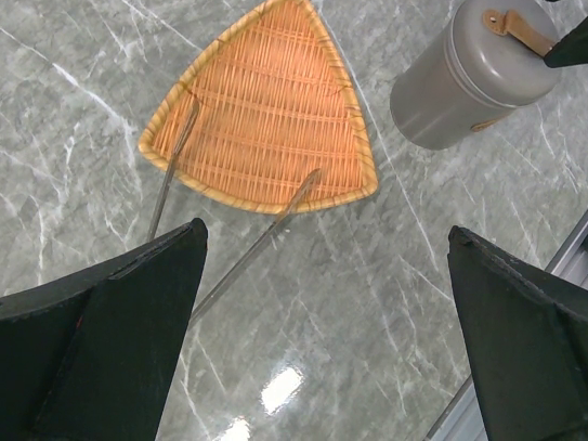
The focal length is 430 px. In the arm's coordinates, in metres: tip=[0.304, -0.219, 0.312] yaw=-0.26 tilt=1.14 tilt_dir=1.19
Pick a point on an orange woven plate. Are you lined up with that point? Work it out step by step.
Orange woven plate: at (281, 118)
Where the gripper would land if lowered vertically: (263, 270)
Offset right in the picture: about 0.009 m
Offset up in the picture: about 0.160 m
Picture right, in the arm's axes = (cos(yaw), sin(yaw)) = (cos(-0.26), sin(-0.26)) = (0.966, -0.257)
Picture up, in the arm's axes = (-sin(yaw), cos(yaw)) = (0.257, 0.966)
Move = offset right * picture right + offset up * picture up = 0.009 * (0.966, -0.257) + 0.160 * (0.257, 0.966) = (0.050, 0.152) m
New position = tip + move = (0.304, -0.219) + (0.050, 0.152) = (0.354, -0.067) m
Length of the move = sqrt(0.050^2 + 0.152^2) = 0.160 m
Lined up (within 0.02 m)? 0.160 >= 0.02, so no
